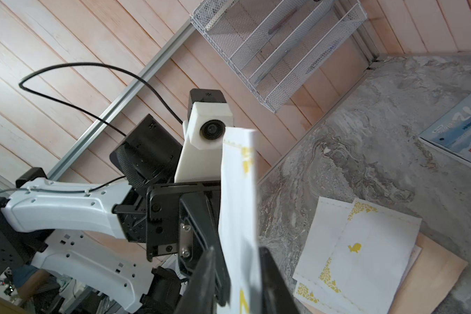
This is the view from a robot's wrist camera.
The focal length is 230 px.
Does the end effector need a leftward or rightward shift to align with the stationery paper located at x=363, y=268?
right
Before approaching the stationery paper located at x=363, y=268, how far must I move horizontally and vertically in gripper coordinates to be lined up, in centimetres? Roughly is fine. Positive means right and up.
[18, -23]
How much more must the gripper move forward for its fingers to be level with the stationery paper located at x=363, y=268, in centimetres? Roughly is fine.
16
